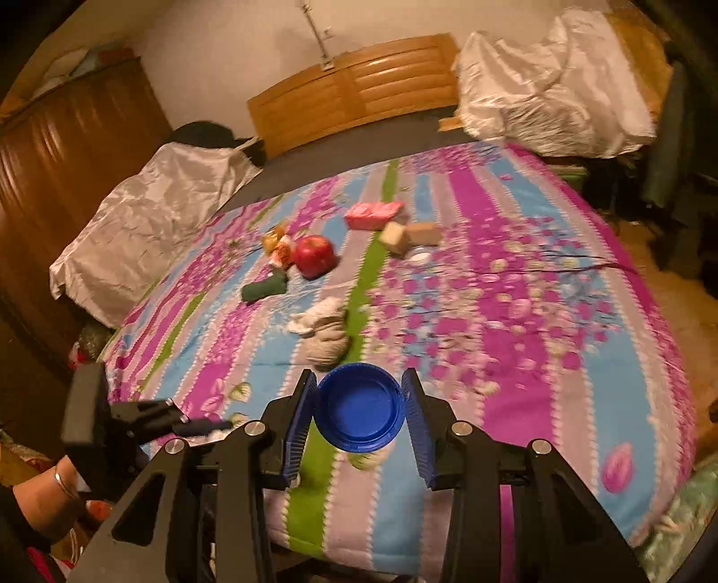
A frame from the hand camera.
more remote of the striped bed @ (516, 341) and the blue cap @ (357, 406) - the striped bed
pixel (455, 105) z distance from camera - 131.7 centimeters
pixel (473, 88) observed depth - 91.4 centimeters
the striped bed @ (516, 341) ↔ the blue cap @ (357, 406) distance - 23.1 centimeters
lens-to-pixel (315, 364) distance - 33.8 centimeters
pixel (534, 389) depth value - 22.1 centimeters
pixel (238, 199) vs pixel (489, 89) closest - pixel (489, 89)
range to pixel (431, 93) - 130.1 centimeters
